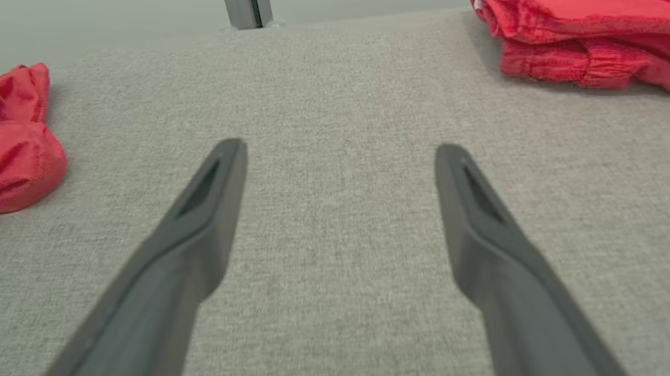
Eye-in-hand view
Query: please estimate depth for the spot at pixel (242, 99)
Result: ~11.4 in
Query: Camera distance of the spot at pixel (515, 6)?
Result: ~10.2 in
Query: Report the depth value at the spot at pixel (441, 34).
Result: ~13.3 in
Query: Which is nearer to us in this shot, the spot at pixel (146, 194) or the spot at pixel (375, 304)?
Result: The spot at pixel (375, 304)
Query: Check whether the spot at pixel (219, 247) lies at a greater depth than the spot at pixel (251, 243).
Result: No
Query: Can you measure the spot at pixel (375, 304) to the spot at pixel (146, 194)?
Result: ~4.9 in
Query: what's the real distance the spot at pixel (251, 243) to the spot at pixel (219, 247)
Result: ~4.8 in
